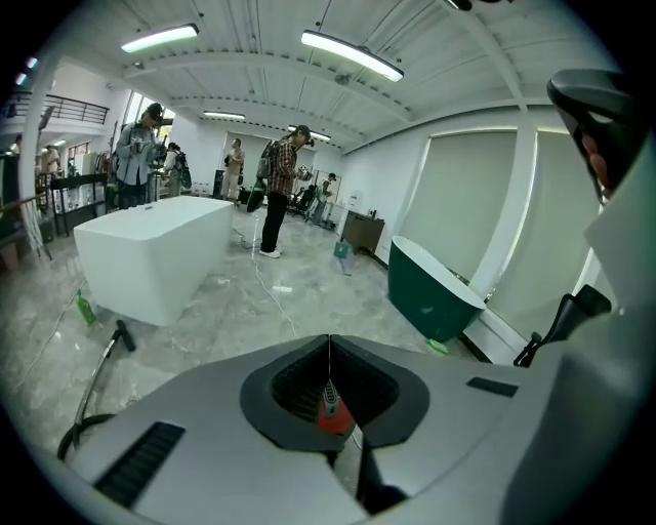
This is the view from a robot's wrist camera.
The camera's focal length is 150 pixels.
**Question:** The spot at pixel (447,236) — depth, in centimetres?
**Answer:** ~187.4 centimetres

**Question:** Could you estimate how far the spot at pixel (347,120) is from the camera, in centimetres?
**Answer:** ~300.9 centimetres

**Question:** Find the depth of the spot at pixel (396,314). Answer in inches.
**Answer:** ~60.9 inches

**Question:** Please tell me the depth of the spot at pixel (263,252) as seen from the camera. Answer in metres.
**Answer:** ~1.896 metres

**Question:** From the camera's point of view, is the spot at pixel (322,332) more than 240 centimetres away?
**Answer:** No

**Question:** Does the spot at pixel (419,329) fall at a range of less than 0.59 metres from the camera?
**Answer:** No

